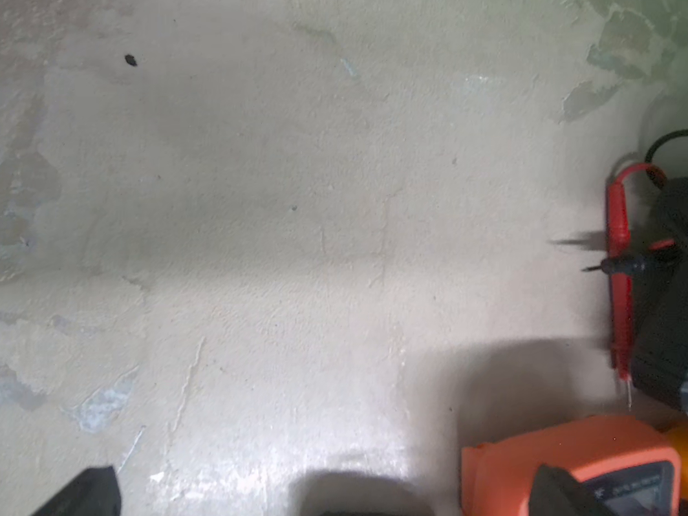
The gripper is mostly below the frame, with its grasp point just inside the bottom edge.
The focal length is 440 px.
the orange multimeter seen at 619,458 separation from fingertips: 4.9 in
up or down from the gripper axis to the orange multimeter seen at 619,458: down
